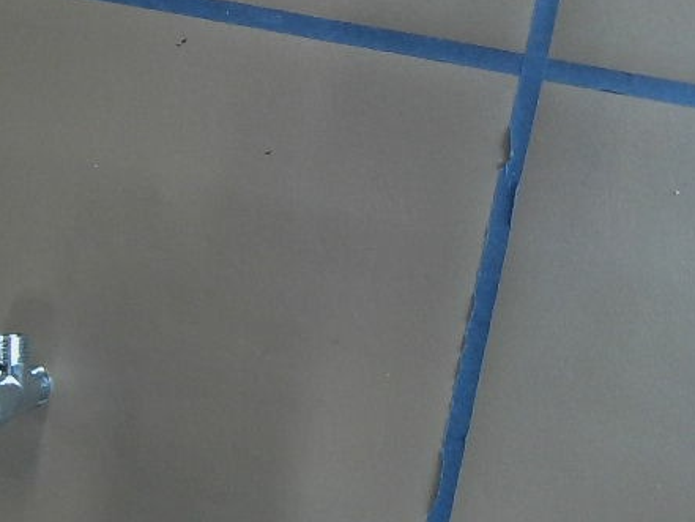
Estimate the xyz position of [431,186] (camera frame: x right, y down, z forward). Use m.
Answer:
(0.038, -0.034, 0.335)

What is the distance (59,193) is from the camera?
0.34m

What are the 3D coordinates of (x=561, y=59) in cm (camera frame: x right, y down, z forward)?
(9.6, -9.1, 33.5)

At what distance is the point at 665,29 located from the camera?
0.34 meters

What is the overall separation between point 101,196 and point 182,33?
0.276 ft

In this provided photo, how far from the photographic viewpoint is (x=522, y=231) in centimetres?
33.5

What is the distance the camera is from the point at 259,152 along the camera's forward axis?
0.34 m

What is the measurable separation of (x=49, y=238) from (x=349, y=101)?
0.504 ft

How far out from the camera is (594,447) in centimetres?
33.4

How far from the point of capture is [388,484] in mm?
334

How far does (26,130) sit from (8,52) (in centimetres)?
3.7

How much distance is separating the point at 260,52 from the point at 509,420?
203 mm

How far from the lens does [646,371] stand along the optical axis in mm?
334

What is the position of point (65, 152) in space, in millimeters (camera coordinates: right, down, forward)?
(-132, -51, 335)

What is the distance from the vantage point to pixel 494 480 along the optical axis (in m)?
0.33

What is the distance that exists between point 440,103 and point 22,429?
0.25 metres

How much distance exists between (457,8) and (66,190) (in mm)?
198

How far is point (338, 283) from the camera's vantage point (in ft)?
1.10
